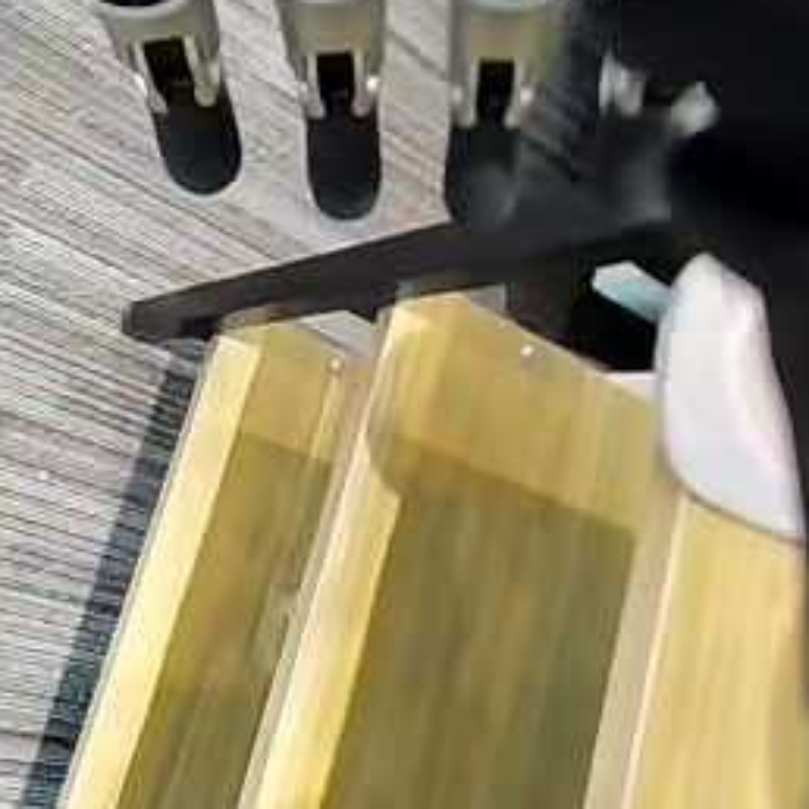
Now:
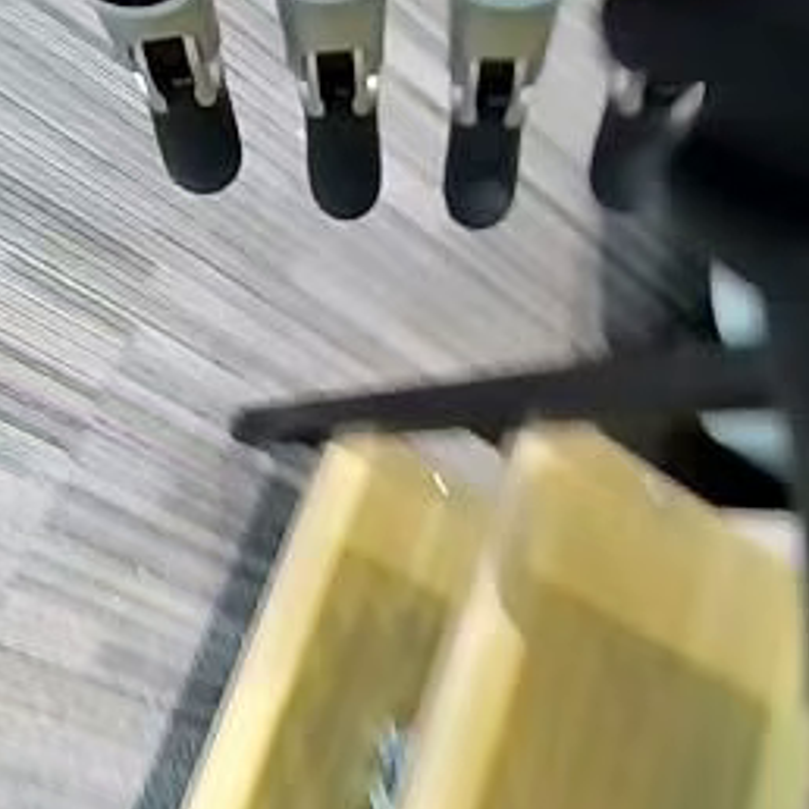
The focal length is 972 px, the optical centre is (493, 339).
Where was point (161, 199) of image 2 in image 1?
[27, 91]
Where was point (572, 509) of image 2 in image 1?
[447, 378]
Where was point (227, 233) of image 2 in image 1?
[101, 124]
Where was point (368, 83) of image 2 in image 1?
on the gripper
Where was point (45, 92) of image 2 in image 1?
out of view
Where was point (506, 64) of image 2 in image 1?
on the gripper
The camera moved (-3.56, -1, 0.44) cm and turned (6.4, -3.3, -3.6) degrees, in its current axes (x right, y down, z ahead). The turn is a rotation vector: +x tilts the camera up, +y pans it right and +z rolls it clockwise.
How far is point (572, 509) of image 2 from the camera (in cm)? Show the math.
Match in image 1: (447, 378)
Lens distortion: small
With the camera's turn undone = (447, 378) rotated by (-6.4, 3.3, 3.6) degrees = (497, 486)
Disparity in x = 497 - 572 = -75 px
Pixels from centre = 497 - 493 = 4 px
Depth = (focal length × move right - pixels from centre × move ahead) / disparity = (972 × (-3.56) - 4 × 0.44) / (-75) = (-3460.32 - 1.76) / (-75) = -3462.08 / (-75) = 46.2 cm
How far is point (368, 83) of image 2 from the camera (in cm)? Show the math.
Match in image 1: it moves with the camera, so can't triangulate
Depth by eye ≈ 17.4 cm
